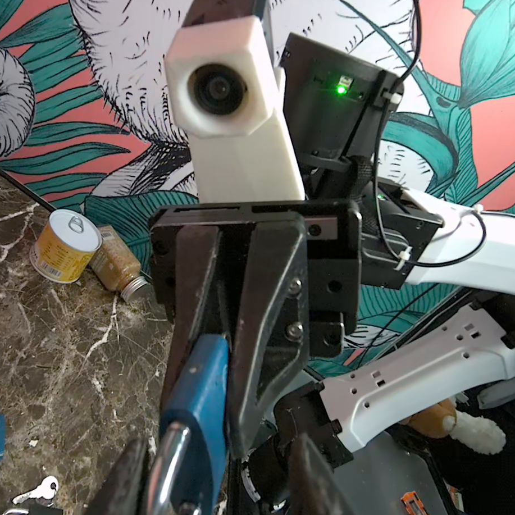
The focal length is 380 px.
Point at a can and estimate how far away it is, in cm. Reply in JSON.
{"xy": [64, 255], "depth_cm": 49.6}
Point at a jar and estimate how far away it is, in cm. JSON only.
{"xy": [116, 267], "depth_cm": 55.5}
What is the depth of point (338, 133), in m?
0.219
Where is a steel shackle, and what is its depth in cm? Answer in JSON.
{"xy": [165, 488], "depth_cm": 8.0}
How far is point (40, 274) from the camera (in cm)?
50.9
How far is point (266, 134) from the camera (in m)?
0.153
